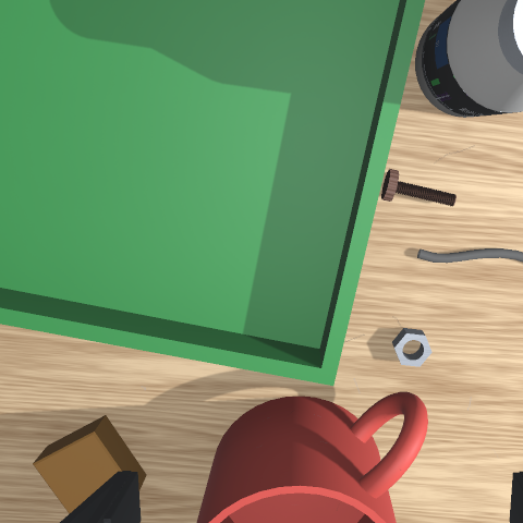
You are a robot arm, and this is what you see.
> In the gripper's frame, what's the up/down move from the current aim to the bottle in inches? Roughly is fine.
Estimate: 5 inches up.
> What translation, sideways and vertical only, points the jaws at the bolt in inches? Roughly is fine.
2 inches to the right and 3 inches up in the gripper frame.
> How far the fingers are from the nut in inches? Roughly is fine.
Close to 5 inches.
> What's the left-right separation from the fingertips to the block in inches? Roughly is fine.
4 inches to the left.
> L/R offset to the bottle from the tips in inches? Roughly is fine.
Something like 2 inches to the right.
> How deep is the bolt relative to the fingertips, in the gripper's pointing direction in inches? Roughly is fine.
Estimated 5 inches.
> Compute the depth of the block in camera coordinates. I need it in inches. Roughly is fine.
Roughly 11 inches from the viewpoint.
